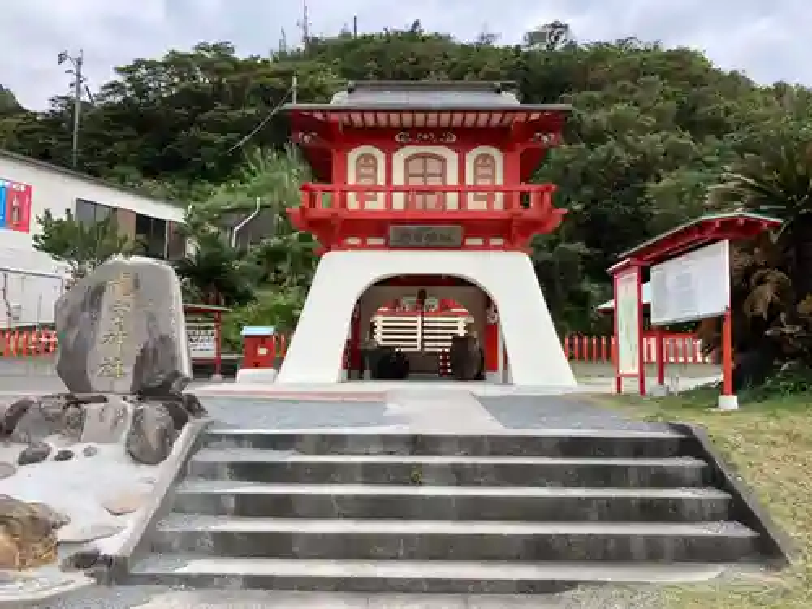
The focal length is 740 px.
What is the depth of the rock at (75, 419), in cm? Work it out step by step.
Endpoints: (75, 405), (72, 437)
True size ≈ 28.1 cm
Size in the image = √((75 - 72)² + (437 - 405)²) = 32 px
Depth = focal length × true size / size in the image = 740 × 28.1 / 32 = 649.8 cm
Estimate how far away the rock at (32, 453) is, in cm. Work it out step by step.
Endpoints: (18, 457), (51, 450)
True size ≈ 27.4 cm
Size in the image = √((51 - 18)² + (457 - 450)²) = 34 px
Depth = focal length × true size / size in the image = 740 × 27.4 / 34 = 596.4 cm
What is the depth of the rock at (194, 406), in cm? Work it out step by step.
Endpoints: (183, 393), (201, 417)
True size ≈ 28.7 cm
Size in the image = √((201 - 183)² + (417 - 393)²) = 30 px
Depth = focal length × true size / size in the image = 740 × 28.7 / 30 = 707.9 cm
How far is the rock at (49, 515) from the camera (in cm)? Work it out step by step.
Endpoints: (31, 502), (59, 528)
True size ≈ 26.6 cm
Size in the image = √((59 - 31)² + (528 - 502)²) = 38 px
Depth = focal length × true size / size in the image = 740 × 26.6 / 38 = 518.0 cm
